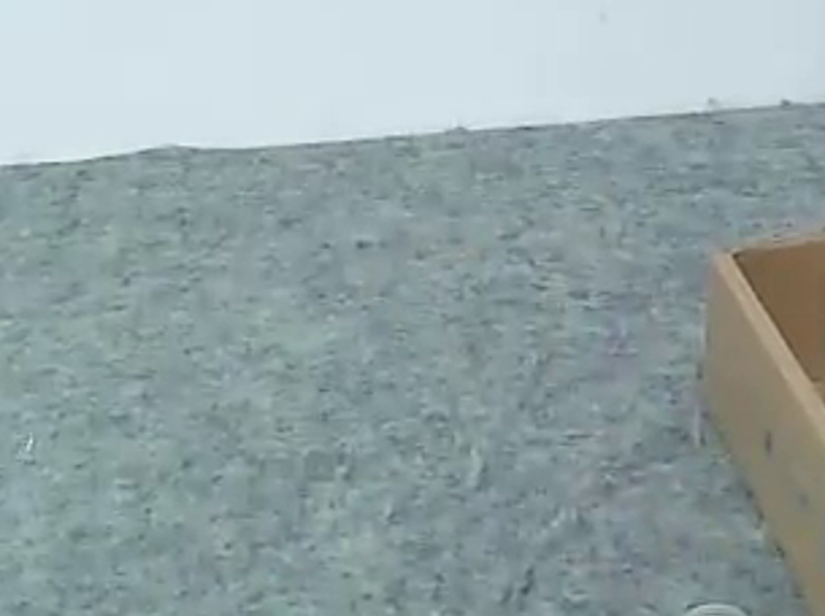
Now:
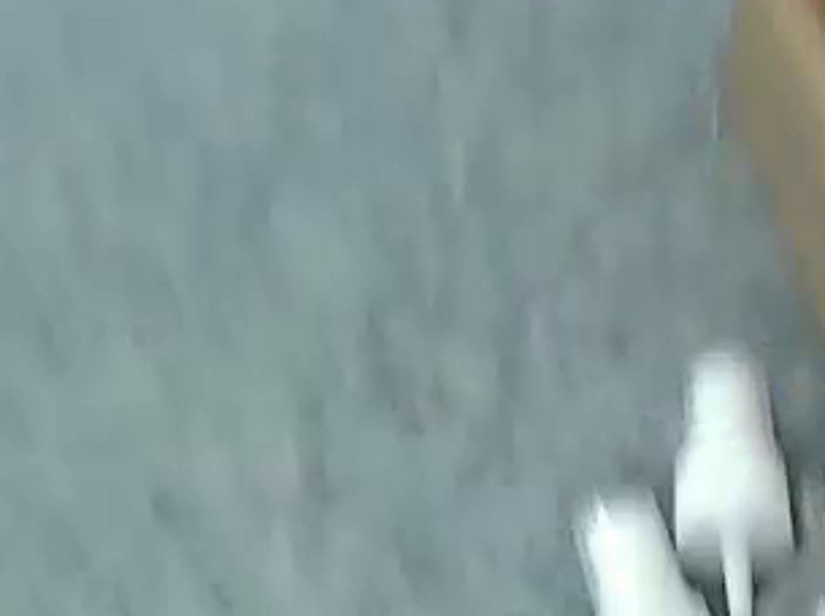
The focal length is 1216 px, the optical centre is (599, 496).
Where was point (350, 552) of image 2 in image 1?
out of view
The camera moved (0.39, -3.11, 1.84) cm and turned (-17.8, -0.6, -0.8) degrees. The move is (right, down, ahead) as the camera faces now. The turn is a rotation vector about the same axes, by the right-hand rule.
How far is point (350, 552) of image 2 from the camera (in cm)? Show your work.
Match in image 1: out of view, so can't triangulate
Depth by eye ~ 26.4 cm
